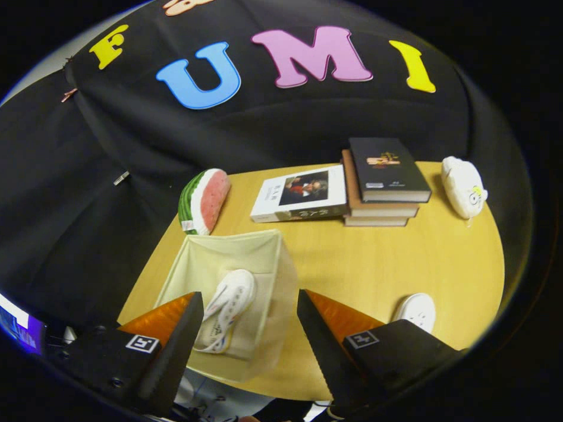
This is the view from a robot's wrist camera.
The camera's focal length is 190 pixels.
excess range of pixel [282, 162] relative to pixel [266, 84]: 255mm
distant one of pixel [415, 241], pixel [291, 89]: pixel [291, 89]
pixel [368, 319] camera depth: 94mm
